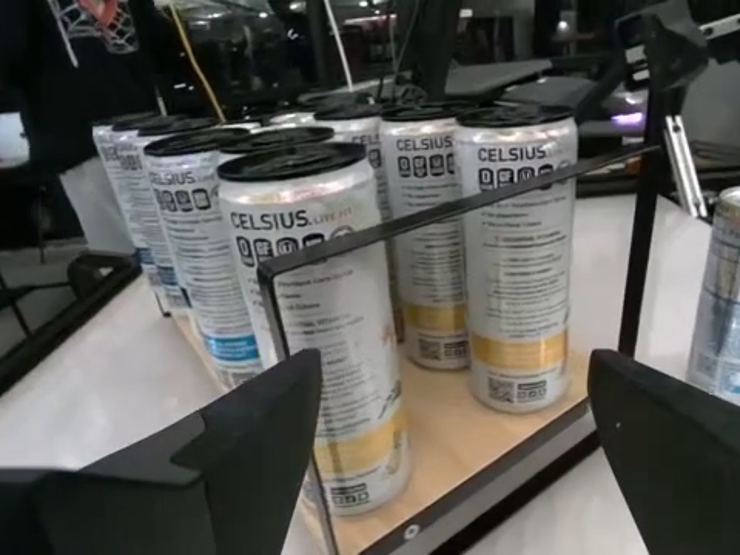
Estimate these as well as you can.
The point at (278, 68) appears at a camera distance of 130.8 inches.
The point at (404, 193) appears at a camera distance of 10.4 inches.
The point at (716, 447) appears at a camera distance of 2.5 inches.
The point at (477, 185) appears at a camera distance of 8.7 inches.
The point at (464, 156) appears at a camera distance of 8.7 inches.
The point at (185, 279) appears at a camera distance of 11.5 inches.
